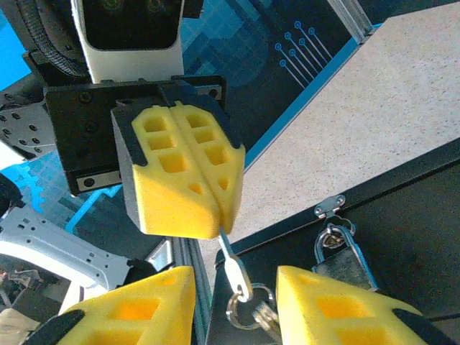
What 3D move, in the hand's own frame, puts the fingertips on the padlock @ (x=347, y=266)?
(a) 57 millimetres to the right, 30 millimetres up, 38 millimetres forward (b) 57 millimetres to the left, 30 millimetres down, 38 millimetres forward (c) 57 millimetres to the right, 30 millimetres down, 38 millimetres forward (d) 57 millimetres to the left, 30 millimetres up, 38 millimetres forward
c
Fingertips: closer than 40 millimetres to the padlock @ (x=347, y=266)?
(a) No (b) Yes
a
